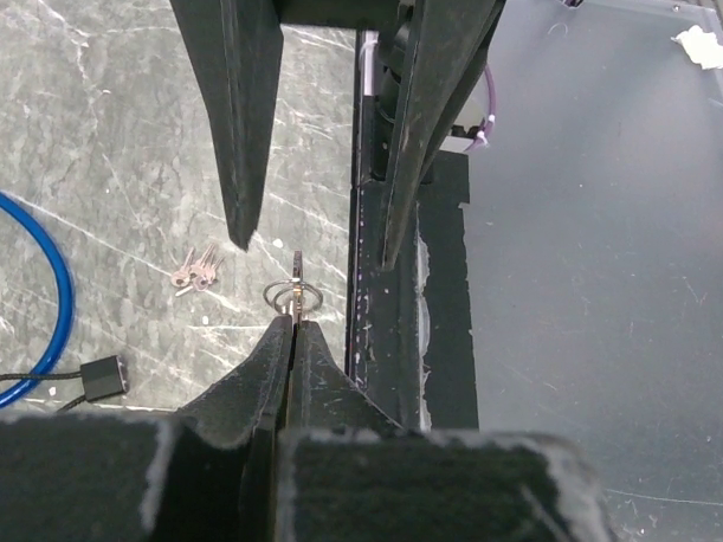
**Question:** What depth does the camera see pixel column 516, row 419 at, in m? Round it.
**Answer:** Close to 0.49 m.

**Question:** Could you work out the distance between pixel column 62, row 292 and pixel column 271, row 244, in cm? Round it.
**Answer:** Around 20 cm, point to point.

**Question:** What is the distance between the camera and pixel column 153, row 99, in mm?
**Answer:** 554 mm or so.

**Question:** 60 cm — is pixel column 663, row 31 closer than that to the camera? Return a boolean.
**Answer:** false

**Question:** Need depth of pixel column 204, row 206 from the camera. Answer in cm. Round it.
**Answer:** About 52 cm from the camera.

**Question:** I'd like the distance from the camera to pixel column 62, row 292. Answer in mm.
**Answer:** Somewhere near 445 mm.

